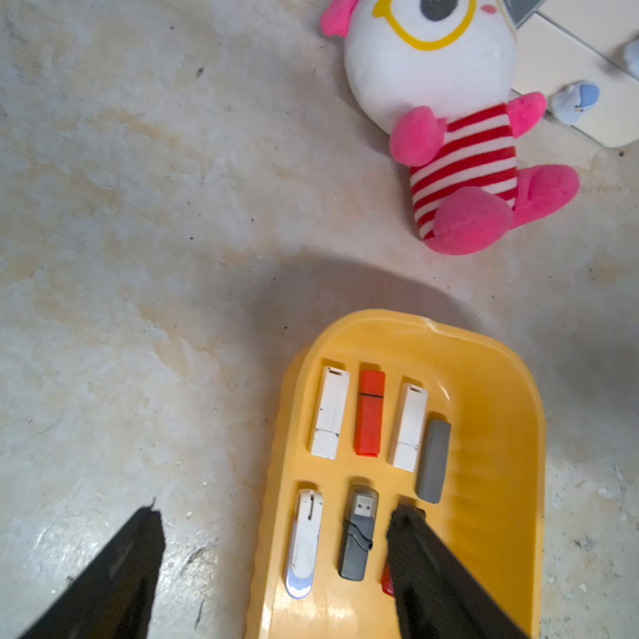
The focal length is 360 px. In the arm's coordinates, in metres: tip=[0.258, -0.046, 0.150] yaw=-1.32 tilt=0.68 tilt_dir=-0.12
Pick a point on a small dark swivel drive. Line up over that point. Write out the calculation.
Small dark swivel drive: at (363, 500)
Where the gripper would land: (222, 441)
Error right in the picture ≈ 0.092 m
Error up in the picture ≈ -0.038 m
Picture right, in the arm's axes = (cos(yaw), sin(yaw)) = (cos(-1.32), sin(-1.32)) = (0.248, -0.969)
Picture up, in the arm's axes = (-sin(yaw), cos(yaw)) = (0.969, 0.248)
Move = error right × picture right + error up × picture up = 0.092 × (0.248, -0.969) + (-0.038) × (0.969, 0.248) = (-0.014, -0.099) m
Target = tip + move = (0.258, -0.046) + (-0.014, -0.099) = (0.244, -0.145) m
Length of the move = √((-0.014)² + (-0.099)²) = 0.100 m
Already lined up (within 0.02 m)? 0.100 ≥ 0.02, so no
